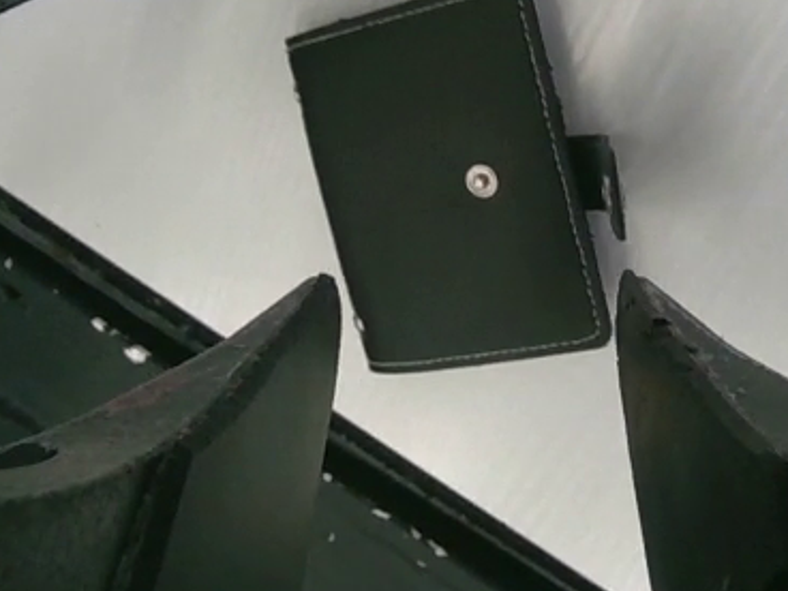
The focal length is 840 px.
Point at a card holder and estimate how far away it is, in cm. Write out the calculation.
Location: (435, 125)
Edges: (418, 0), (516, 358)
Span in the image = sqrt((516 - 418)^2 + (358 - 0)^2) = 371 px
True span ≈ 10.2 cm
Distance = focal length * true span / span in the image = 840 * 10.2 / 371 = 23.1 cm
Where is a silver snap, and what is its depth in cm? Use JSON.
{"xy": [482, 183], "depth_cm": 22.7}
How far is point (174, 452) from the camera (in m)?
0.074
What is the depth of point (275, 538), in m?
0.103
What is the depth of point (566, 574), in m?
0.272
